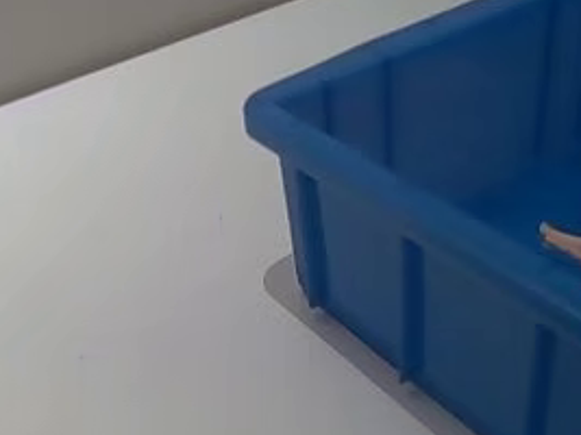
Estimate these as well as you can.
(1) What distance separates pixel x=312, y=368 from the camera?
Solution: 26.4cm from the camera.
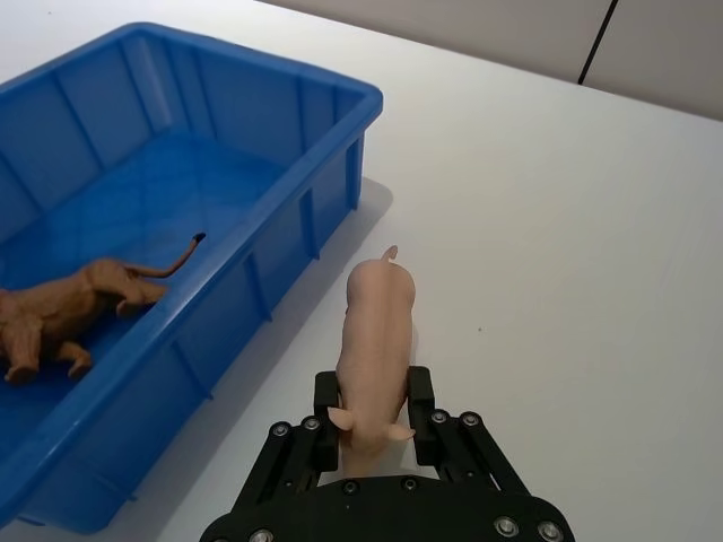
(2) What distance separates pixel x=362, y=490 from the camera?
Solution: 11.0cm from the camera.
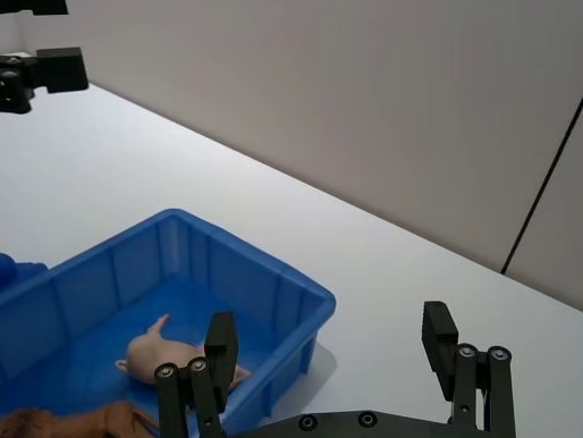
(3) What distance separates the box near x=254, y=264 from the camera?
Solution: 36.3cm from the camera.
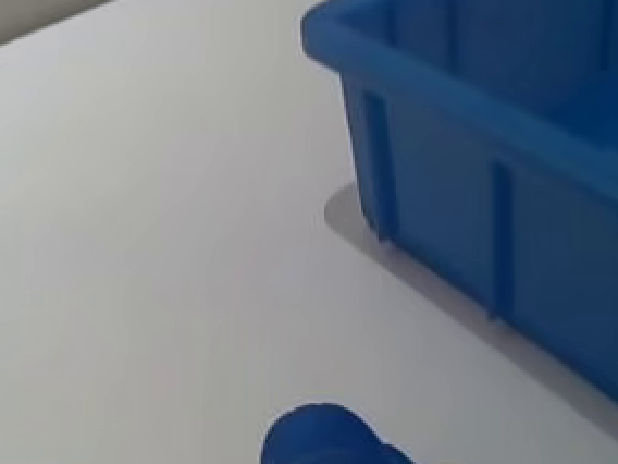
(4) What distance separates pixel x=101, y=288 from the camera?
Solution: 26.4cm from the camera.
